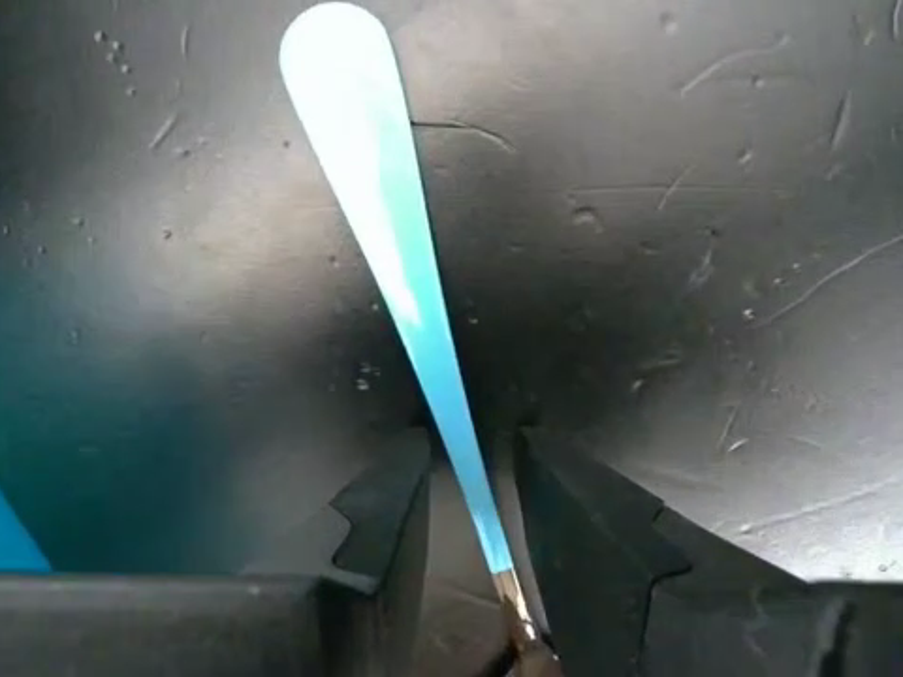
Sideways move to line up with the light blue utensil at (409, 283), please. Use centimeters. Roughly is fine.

Left 1 cm.

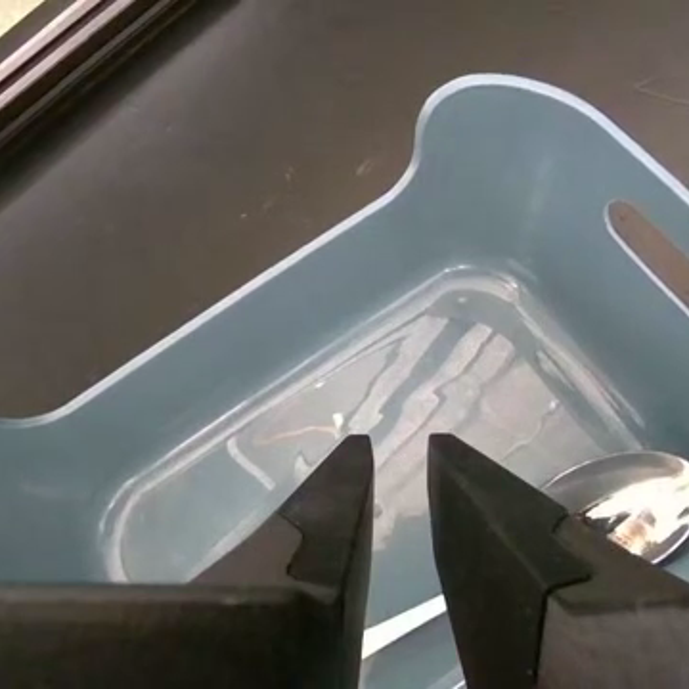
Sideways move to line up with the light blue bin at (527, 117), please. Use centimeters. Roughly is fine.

Right 4 cm.

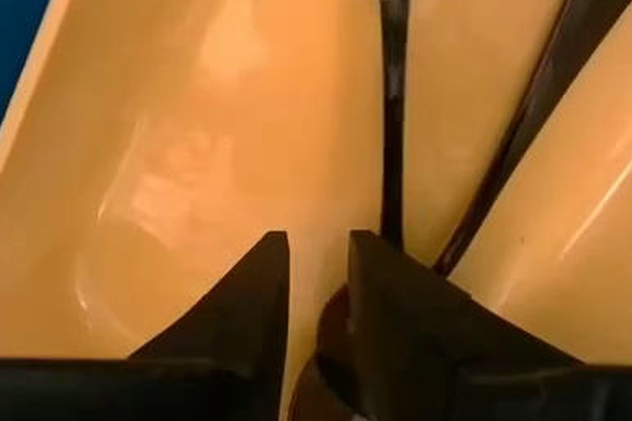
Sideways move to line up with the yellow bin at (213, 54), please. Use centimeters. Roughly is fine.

Left 2 cm.

